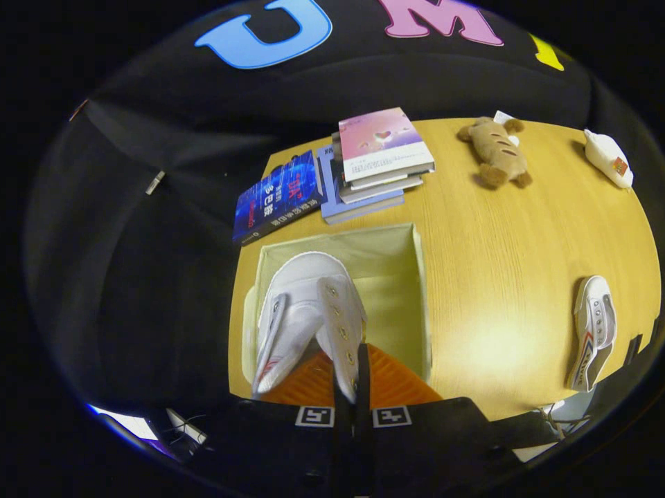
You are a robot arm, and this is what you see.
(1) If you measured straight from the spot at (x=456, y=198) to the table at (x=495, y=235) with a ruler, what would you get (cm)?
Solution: Roughly 11.3 cm in a straight line.
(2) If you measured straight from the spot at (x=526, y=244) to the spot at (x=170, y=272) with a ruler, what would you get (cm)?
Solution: Roughly 100.0 cm in a straight line.
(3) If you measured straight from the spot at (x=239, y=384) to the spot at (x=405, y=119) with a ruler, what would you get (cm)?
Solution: Roughly 80.5 cm in a straight line.
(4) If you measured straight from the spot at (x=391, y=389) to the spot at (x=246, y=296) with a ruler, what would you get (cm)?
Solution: Roughly 47.5 cm in a straight line.
